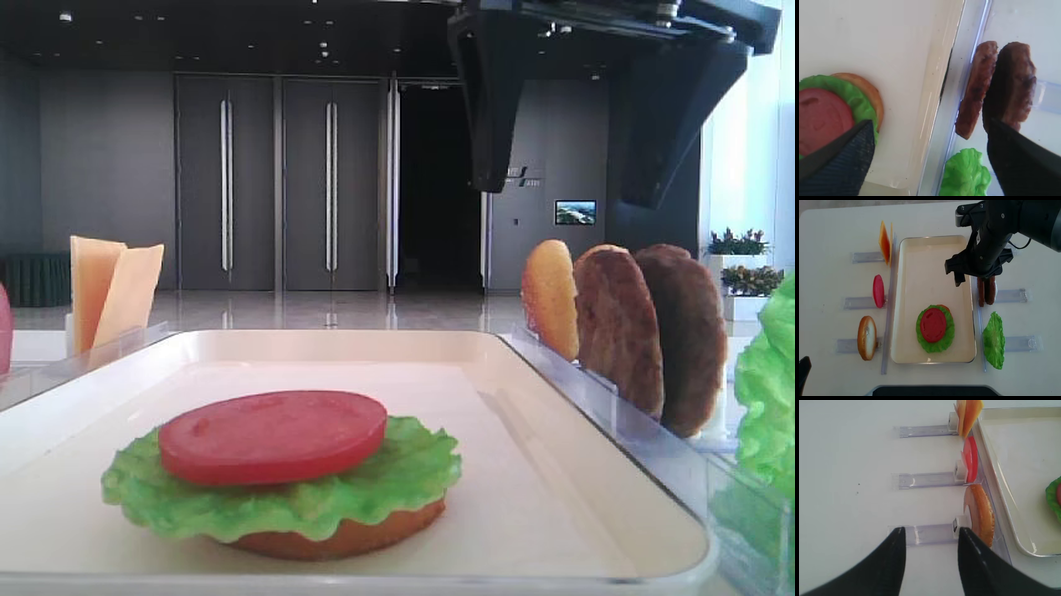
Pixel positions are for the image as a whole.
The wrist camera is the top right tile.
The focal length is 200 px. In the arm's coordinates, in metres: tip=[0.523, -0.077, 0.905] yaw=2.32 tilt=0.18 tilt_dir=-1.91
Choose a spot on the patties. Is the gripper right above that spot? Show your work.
Patties: pixel (975, 88)
Going straight down, the gripper lands at: (938, 92)
Error right in the image ≈ 0.030 m
Error up in the image ≈ 0.023 m
Image right, in the arm's axes = (cos(yaw), sin(yaw)) = (cos(2.32), sin(2.32)) = (-0.681, 0.732)
Image up, in the arm's axes = (-sin(yaw), cos(yaw)) = (-0.732, -0.681)
Move = error right · image right + error up · image up = 0.030 · (-0.681, 0.732) + 0.023 · (-0.732, -0.681) = (-0.037, 0.006) m
New position = tip + move = (0.523, -0.077) + (-0.037, 0.006) = (0.486, -0.071) m
Length of the move = √((-0.037)² + 0.006²) = 0.037 m
Lined up (within 0.02 m)? 0.037 ≥ 0.02, so no
